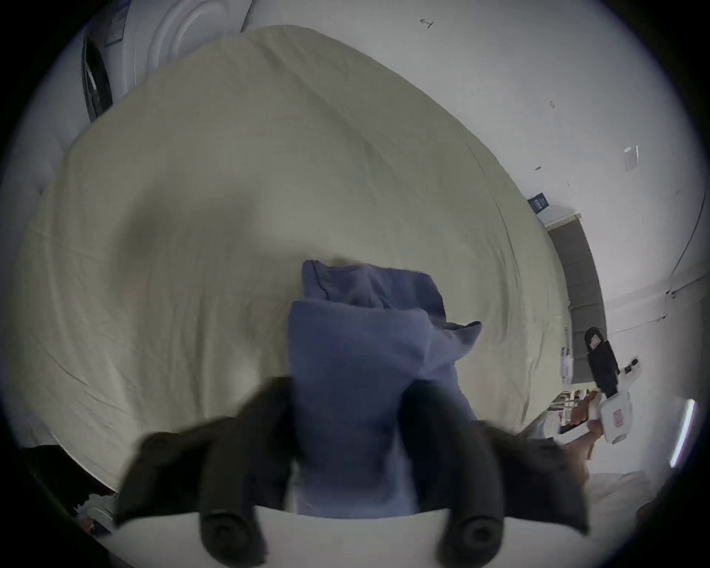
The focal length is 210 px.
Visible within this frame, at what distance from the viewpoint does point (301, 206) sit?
175 millimetres

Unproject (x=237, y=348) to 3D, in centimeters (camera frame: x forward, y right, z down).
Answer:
(12.4, -8.0, 4.3)

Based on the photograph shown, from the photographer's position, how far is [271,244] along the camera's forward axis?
15.3cm

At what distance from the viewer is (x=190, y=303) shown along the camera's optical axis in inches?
4.49

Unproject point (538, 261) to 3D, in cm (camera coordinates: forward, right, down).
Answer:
(61.2, 71.3, -9.3)

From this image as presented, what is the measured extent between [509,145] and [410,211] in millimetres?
1064

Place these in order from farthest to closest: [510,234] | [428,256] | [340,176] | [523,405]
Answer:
[510,234]
[523,405]
[428,256]
[340,176]

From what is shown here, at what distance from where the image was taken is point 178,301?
0.354 feet

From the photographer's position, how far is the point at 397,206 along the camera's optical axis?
0.24m

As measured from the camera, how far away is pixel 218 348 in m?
0.12

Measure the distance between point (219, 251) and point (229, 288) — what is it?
2.8cm

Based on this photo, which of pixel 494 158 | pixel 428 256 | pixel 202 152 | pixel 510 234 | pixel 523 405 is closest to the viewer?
pixel 202 152

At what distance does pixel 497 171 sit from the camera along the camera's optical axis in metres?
0.66

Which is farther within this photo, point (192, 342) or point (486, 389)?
point (486, 389)

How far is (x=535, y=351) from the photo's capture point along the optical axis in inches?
15.78

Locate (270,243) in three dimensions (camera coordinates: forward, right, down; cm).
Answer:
(15.3, -6.6, -3.3)

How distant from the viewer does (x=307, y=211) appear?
0.18m

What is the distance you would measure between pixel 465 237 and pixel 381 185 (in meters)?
0.17

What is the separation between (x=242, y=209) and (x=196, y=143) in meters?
0.10

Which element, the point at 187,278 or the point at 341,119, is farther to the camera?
the point at 341,119

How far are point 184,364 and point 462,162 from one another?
0.60 meters

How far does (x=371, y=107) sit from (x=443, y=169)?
17.4 cm

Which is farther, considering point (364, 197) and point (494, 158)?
point (494, 158)
